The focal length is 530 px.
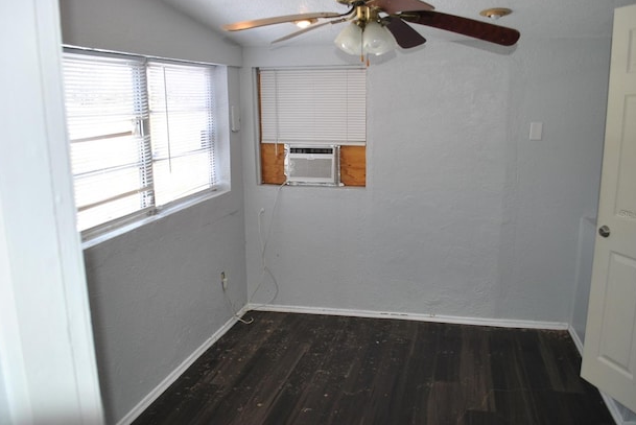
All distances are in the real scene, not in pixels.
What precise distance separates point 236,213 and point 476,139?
1.80 m

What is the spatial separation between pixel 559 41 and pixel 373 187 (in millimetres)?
1538

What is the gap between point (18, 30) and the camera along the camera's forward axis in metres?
0.48

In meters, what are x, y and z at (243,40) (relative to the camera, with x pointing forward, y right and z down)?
(3.66, -0.51, -1.19)

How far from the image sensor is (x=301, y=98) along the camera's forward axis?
3.89 metres

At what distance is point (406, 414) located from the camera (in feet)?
9.14

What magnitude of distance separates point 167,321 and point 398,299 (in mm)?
1720

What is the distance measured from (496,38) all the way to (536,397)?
2.05 m

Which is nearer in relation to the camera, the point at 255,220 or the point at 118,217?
the point at 118,217

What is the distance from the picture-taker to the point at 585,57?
11.1 ft

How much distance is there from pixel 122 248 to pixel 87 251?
0.27 metres

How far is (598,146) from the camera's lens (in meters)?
3.45

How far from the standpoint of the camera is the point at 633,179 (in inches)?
95.4

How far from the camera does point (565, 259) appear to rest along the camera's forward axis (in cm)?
364

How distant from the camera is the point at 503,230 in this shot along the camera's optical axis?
3.69 meters

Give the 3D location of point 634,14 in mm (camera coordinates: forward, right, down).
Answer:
(2343, 1408, -883)

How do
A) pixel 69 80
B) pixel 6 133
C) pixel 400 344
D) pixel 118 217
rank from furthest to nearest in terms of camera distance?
pixel 400 344 > pixel 118 217 > pixel 69 80 > pixel 6 133

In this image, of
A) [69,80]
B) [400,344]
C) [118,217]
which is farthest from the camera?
[400,344]

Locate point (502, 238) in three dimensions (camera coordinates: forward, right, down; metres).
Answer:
(3.70, 1.30, 0.18)

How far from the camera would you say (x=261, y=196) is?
4.04 m

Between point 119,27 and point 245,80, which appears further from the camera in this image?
point 245,80

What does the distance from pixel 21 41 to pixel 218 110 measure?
10.9 feet
